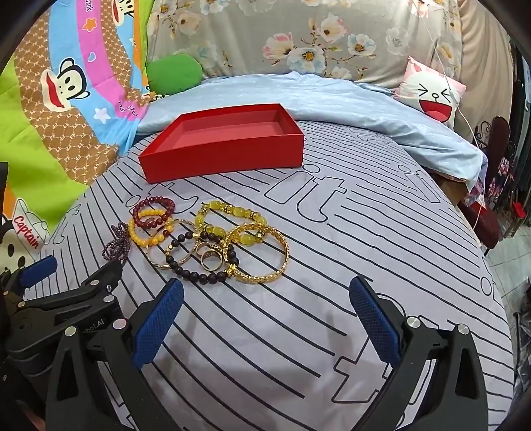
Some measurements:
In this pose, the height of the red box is five centimetres.
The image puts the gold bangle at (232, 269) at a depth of seventeen centimetres.
